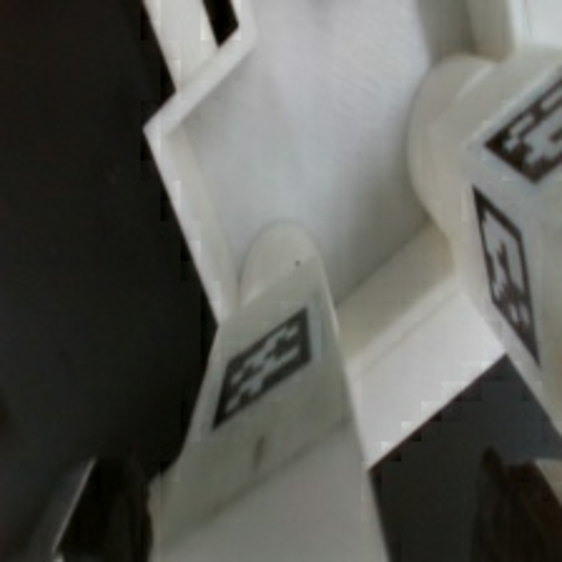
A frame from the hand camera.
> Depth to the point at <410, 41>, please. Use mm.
About 135 mm
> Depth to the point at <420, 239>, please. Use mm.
About 147 mm
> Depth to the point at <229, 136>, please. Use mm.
About 138 mm
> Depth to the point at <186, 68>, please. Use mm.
About 116 mm
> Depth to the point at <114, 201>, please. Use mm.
About 140 mm
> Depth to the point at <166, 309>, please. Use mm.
About 150 mm
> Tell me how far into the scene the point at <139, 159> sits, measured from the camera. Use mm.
About 138 mm
